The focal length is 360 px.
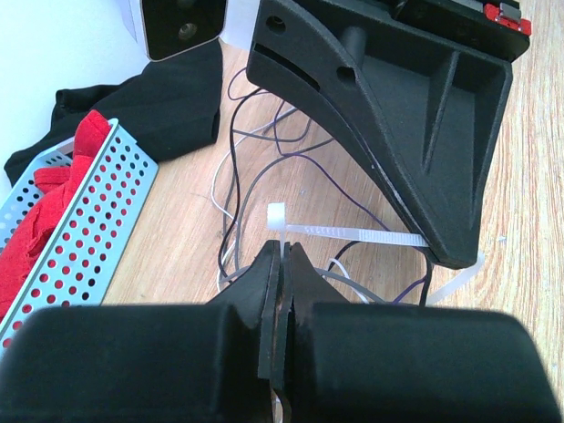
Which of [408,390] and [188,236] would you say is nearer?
[408,390]

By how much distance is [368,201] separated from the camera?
27.8 centimetres

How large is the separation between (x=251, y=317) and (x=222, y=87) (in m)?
0.505

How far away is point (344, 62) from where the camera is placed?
0.412 feet

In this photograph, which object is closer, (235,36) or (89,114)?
(235,36)

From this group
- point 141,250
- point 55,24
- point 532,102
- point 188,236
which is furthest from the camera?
point 55,24

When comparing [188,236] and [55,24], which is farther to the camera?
[55,24]

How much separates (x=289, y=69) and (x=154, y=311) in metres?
0.131

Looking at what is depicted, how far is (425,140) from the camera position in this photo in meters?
0.135

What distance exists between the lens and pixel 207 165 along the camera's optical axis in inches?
16.89

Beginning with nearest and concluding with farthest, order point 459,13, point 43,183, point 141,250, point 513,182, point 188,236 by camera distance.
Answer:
1. point 459,13
2. point 513,182
3. point 188,236
4. point 141,250
5. point 43,183

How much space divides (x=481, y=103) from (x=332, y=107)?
6.0 cm

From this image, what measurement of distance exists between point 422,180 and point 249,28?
10.1 cm

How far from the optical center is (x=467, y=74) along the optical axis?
140mm

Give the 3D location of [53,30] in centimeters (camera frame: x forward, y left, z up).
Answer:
(60.4, 39.3, 31.1)

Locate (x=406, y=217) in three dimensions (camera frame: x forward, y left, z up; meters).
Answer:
(0.135, -0.047, -0.002)

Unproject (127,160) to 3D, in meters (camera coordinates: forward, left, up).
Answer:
(0.437, 0.191, 0.062)

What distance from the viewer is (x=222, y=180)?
396 millimetres

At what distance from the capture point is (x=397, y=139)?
5.25 inches

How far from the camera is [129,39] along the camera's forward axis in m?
0.726

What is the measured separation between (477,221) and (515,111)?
170 millimetres

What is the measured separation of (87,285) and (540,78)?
444mm

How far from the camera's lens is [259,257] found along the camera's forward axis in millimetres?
121
